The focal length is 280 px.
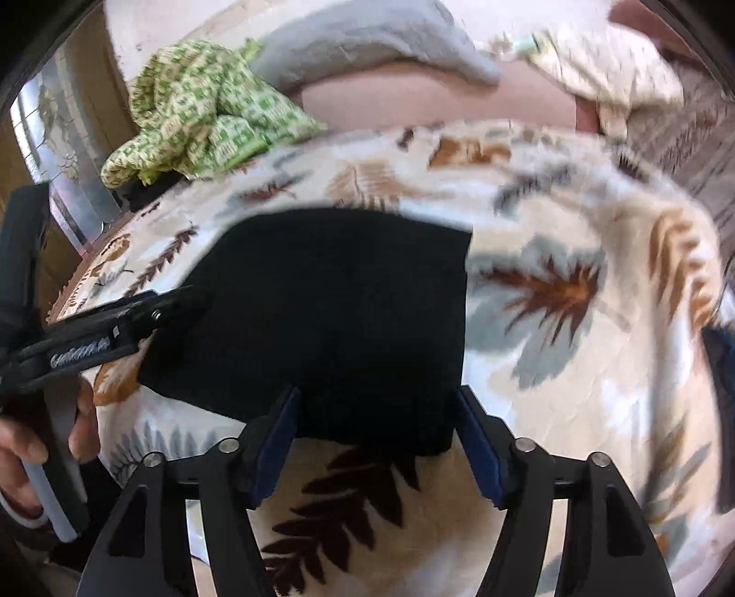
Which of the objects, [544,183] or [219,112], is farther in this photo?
[219,112]

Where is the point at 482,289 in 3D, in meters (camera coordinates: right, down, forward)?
(0.077, -0.020, 0.193)

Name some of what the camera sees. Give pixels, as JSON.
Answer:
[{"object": "pants", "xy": [331, 312]}]

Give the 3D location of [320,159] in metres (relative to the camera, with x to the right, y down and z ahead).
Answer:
(-0.092, -0.266, 0.419)

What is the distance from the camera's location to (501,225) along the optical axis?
0.24 m

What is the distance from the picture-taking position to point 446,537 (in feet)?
0.33

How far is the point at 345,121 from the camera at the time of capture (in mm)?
526

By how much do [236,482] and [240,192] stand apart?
464 mm

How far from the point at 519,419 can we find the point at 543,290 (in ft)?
0.33

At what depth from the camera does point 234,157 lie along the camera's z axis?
1.543 ft

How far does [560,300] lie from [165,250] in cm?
48.7

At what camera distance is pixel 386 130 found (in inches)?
18.99

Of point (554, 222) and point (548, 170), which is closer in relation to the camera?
point (554, 222)

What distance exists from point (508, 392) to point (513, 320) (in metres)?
0.05

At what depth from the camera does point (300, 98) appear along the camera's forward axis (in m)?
0.51

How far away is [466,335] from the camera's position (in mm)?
171

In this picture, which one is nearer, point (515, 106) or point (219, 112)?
point (515, 106)

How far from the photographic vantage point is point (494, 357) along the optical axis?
15.9cm
